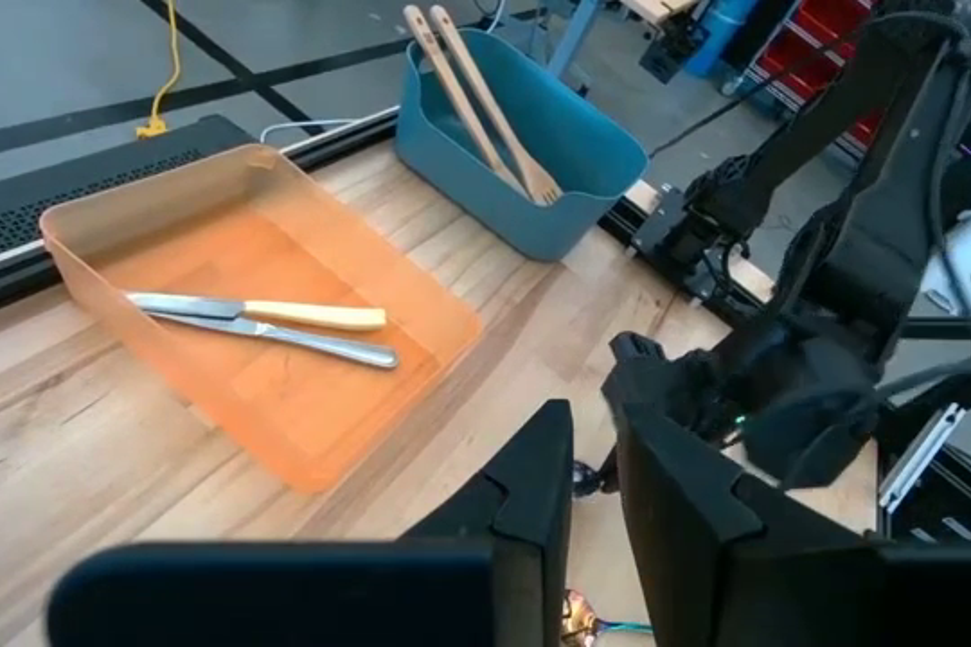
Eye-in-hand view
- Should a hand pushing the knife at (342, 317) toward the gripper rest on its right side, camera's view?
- no
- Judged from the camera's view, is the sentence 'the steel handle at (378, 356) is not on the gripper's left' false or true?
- false
